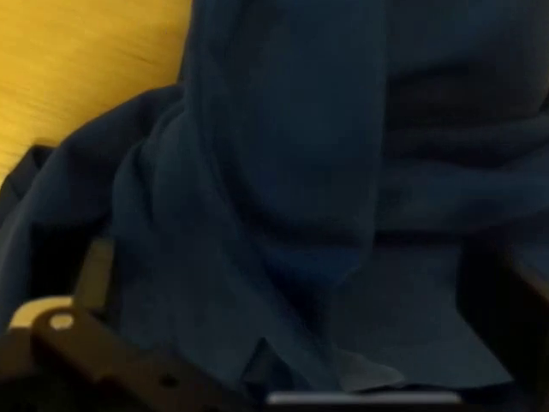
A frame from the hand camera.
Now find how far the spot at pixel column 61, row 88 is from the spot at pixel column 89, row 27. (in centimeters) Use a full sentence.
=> Measured in 3D, the distance from the spot at pixel column 89, row 27 to the spot at pixel column 61, row 88 is 2.4 cm.
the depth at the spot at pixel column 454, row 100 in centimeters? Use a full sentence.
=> From the lens, the spot at pixel column 454, row 100 is about 20.7 cm away.
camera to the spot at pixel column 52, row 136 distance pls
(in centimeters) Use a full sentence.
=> The spot at pixel column 52, row 136 is at a depth of 22.2 cm.
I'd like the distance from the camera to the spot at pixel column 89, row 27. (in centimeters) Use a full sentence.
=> Relative to the camera, the spot at pixel column 89, row 27 sits at a depth of 21.0 cm.
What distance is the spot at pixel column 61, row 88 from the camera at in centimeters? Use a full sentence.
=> The camera sees the spot at pixel column 61, row 88 at a depth of 21.6 cm.
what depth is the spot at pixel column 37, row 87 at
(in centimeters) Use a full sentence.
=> From the viewpoint of this photo, the spot at pixel column 37, row 87 is 21.5 cm away.
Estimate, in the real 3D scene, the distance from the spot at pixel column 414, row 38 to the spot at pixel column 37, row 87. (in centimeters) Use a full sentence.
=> Going straight from the spot at pixel column 414, row 38 to the spot at pixel column 37, row 87 covers 12.8 cm.
